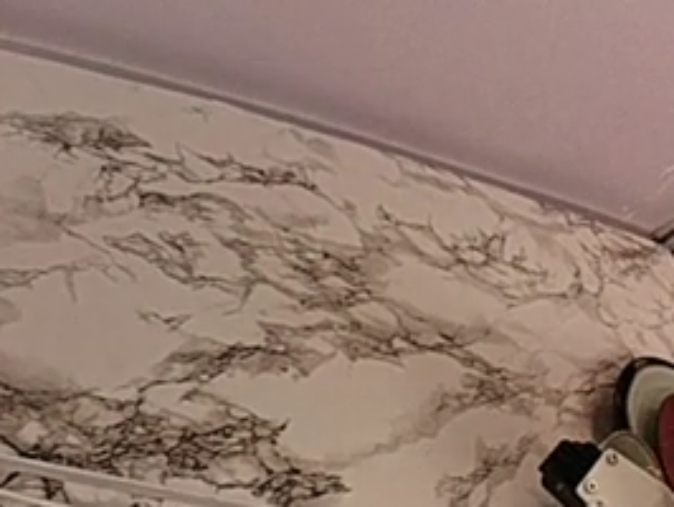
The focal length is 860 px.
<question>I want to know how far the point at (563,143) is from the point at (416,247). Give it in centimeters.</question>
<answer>23.8</answer>
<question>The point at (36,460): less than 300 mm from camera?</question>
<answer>No</answer>
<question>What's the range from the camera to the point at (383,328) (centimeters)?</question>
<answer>62.8</answer>
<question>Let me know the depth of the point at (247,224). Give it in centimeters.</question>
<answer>61.0</answer>
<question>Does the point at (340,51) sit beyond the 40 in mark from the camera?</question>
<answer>No</answer>
